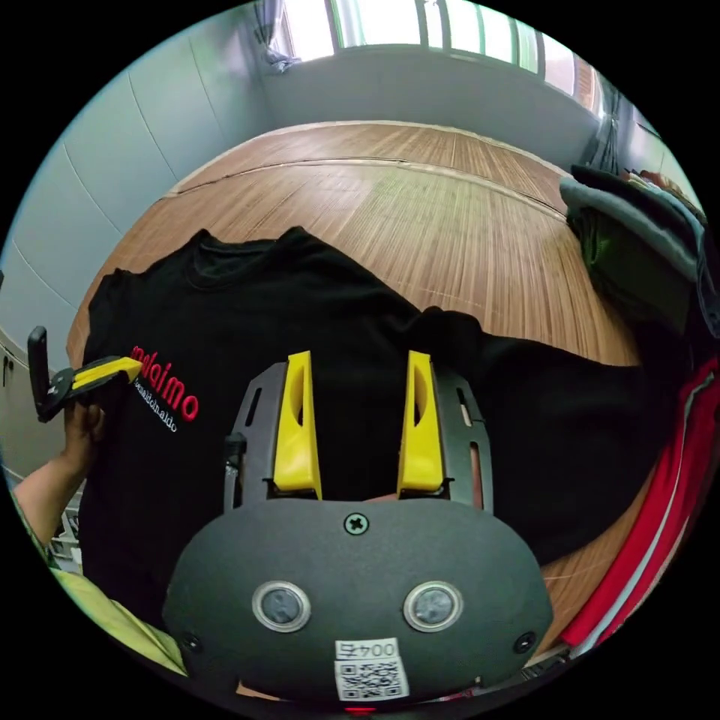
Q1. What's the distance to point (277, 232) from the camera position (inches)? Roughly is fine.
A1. 17 in

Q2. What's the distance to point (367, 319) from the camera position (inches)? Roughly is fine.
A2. 12 in

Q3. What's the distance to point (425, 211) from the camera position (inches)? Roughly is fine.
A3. 16 in

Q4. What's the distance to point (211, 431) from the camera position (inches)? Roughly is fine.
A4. 10 in

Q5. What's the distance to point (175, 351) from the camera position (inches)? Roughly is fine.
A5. 13 in

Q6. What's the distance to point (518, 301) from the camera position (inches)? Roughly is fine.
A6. 12 in

